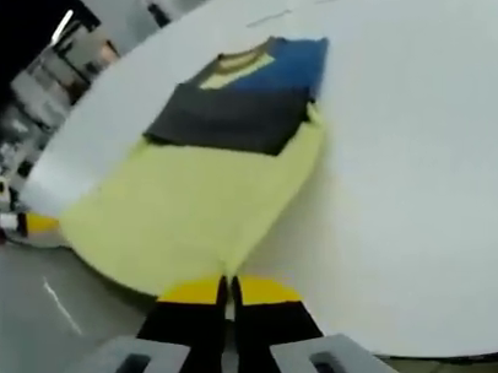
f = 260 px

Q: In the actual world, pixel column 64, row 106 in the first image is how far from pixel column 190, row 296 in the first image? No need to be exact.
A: Roughly 234 inches in a straight line.
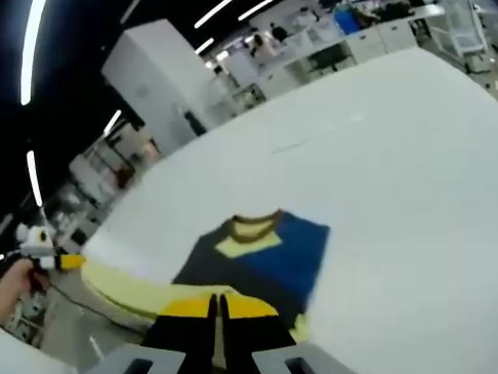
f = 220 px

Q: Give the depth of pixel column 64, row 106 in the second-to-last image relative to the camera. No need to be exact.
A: Somewhere near 169 inches.
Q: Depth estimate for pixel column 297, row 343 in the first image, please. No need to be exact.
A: Maybe 3 inches.
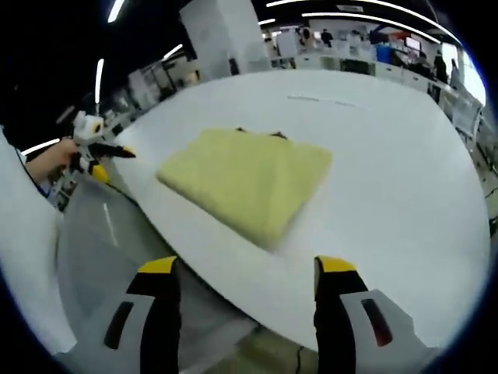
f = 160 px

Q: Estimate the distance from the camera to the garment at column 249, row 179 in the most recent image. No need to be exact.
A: Approximately 11 inches.
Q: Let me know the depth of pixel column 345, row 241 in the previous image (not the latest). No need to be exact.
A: 12 inches or so.
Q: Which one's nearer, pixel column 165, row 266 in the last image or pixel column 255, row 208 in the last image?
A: I'd say pixel column 165, row 266 in the last image.
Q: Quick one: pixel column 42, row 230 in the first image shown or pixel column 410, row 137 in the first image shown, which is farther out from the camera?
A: Pixel column 42, row 230 in the first image shown, I'd say.
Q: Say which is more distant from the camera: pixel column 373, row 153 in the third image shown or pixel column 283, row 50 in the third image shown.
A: Pixel column 283, row 50 in the third image shown is further away.
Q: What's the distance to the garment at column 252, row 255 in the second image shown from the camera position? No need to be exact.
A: It's roughly 15 inches from the lens.
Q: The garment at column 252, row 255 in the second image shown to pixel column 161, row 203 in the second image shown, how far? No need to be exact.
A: About 28 inches.
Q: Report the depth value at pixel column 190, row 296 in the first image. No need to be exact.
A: I'd say 4 inches.
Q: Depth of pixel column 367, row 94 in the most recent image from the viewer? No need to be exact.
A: The depth is 17 inches.
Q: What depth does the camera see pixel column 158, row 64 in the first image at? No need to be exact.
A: Depth: 30 inches.
